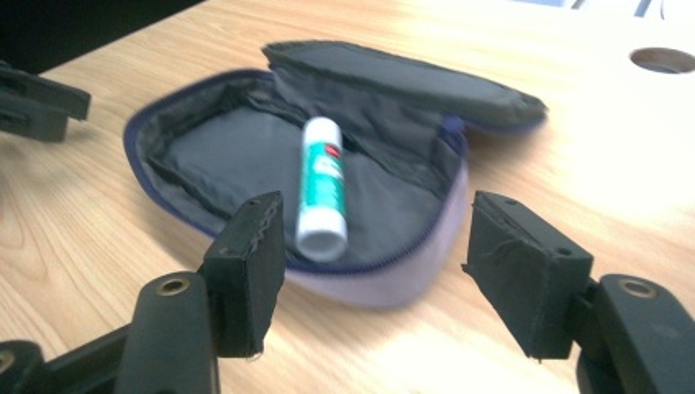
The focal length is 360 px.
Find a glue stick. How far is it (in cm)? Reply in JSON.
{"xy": [323, 184], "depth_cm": 19.2}
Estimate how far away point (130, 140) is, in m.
0.226
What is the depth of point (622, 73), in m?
0.293
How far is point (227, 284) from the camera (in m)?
0.069
